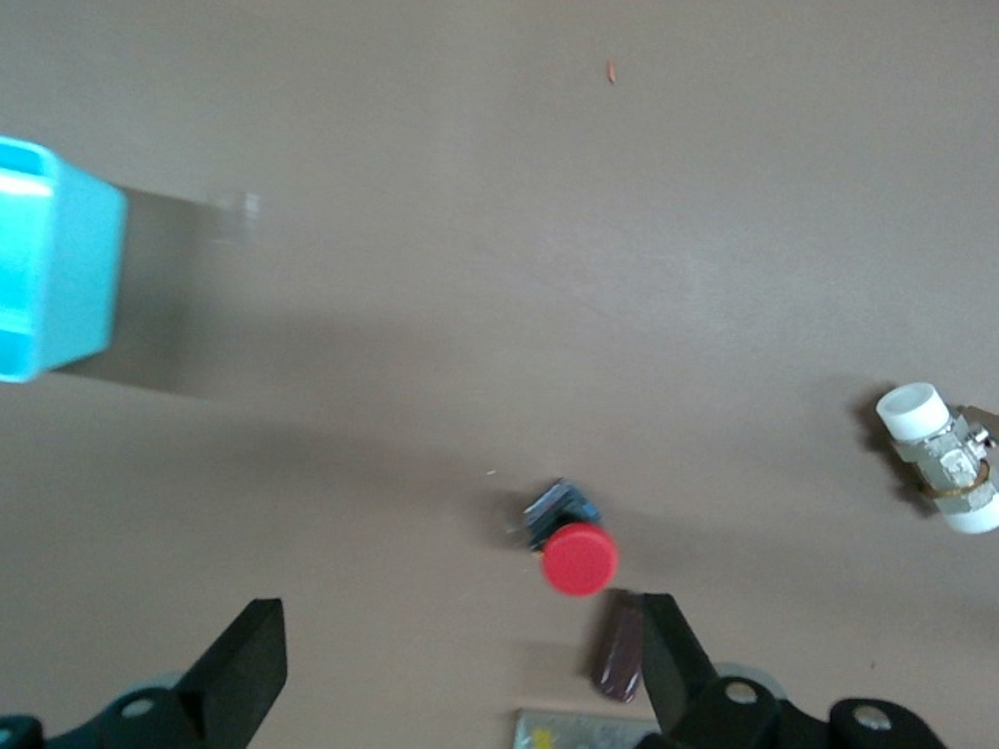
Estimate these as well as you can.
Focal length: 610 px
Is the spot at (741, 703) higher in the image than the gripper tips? no
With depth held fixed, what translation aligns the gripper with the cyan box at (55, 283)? 20.1cm left, 9.8cm up
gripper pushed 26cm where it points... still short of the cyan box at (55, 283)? no
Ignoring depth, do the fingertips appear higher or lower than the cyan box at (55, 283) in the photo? lower
